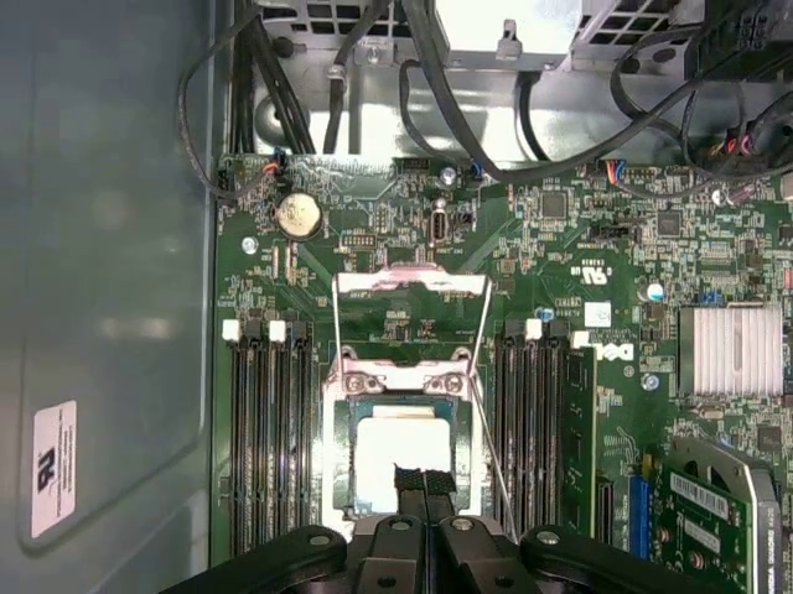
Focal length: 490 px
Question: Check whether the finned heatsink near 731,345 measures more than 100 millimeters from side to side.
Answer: No

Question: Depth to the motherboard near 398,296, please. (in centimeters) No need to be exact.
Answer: 24 centimeters

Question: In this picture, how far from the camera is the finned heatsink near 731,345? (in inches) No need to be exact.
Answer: 9 inches

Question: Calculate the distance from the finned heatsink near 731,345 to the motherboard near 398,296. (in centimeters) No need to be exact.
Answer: 16 centimeters

